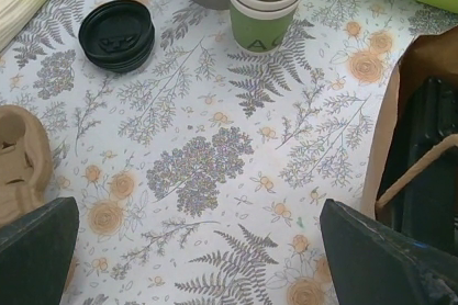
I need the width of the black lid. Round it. approx. 0.09 m
